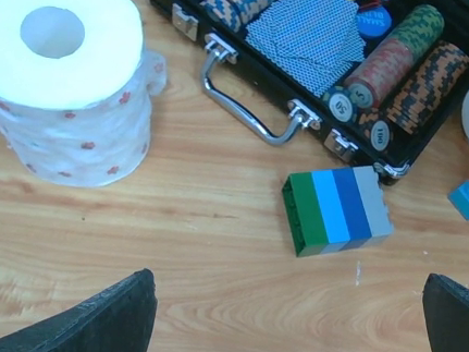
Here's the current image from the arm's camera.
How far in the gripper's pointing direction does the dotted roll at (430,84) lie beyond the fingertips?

30.9 cm

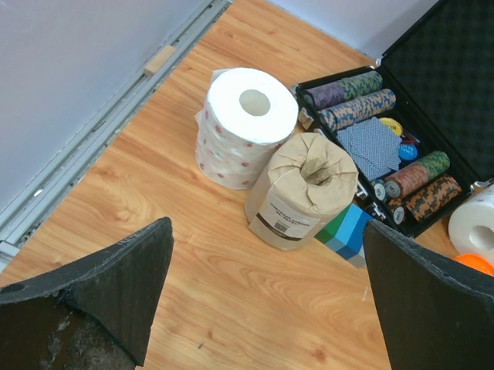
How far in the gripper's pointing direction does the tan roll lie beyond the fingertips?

14.4 cm

